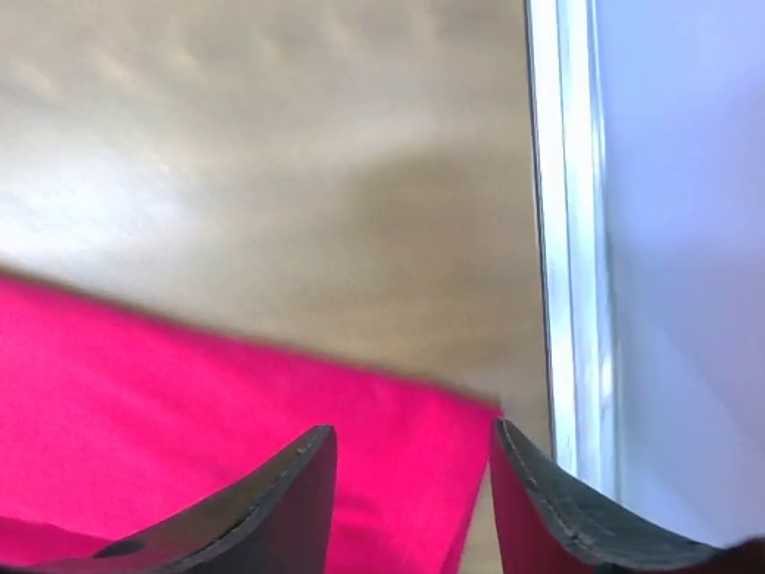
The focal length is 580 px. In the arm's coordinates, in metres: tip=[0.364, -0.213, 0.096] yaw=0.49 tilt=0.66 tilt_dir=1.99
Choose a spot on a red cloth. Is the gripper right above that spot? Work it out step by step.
Red cloth: pixel (106, 418)
Going straight down, the gripper lands at: (407, 370)
Gap right in the picture ≈ -0.109 m
Gap up in the picture ≈ -0.013 m
Picture right, in the arm's axes = (cos(yaw), sin(yaw)) = (cos(0.49), sin(0.49)) = (0.882, 0.471)
Picture up, in the arm's axes = (-sin(yaw), cos(yaw)) = (-0.471, 0.882)
Move = gap right × picture right + gap up × picture up = -0.109 × (0.882, 0.471) + (-0.013) × (-0.471, 0.882) = (-0.090, -0.063) m
Goal = tip + move = (0.364, -0.213) + (-0.090, -0.063) = (0.274, -0.276) m
Distance to move = √((-0.090)² + (-0.063)²) = 0.110 m
Lined up (within 0.02 m)? 0.110 ≥ 0.02, so no
